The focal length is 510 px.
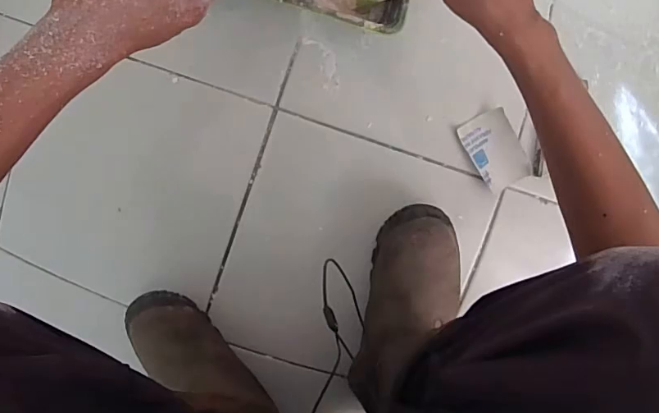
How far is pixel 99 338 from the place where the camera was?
1.975 feet

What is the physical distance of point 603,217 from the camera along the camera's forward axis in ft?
1.101

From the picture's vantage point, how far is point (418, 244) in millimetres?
545

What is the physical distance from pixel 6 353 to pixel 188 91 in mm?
392

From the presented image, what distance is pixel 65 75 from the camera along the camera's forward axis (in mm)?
239

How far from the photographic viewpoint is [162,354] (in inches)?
21.56

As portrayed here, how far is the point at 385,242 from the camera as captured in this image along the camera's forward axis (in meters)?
0.577

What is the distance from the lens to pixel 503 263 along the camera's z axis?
0.631m

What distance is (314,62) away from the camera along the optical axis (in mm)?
569

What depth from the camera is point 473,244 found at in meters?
0.627

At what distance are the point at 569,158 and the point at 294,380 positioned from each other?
0.404m

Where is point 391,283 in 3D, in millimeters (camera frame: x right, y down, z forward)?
(68, 86, 554)

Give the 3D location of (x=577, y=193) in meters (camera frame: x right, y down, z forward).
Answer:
(0.189, -0.002, 0.353)

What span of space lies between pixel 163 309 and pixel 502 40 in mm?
450

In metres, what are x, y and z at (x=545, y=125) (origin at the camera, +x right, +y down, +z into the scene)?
(0.160, -0.053, 0.346)

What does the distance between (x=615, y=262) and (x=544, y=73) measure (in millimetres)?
159

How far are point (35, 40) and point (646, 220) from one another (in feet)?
1.398

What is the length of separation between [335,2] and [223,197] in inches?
10.34
